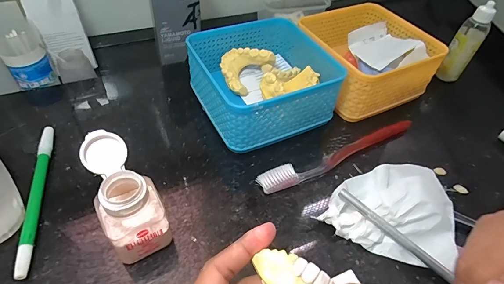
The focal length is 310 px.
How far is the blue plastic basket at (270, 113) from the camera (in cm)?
34.5
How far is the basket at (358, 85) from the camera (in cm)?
38.5
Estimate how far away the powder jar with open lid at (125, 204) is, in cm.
23.0
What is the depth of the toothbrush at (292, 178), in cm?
31.3
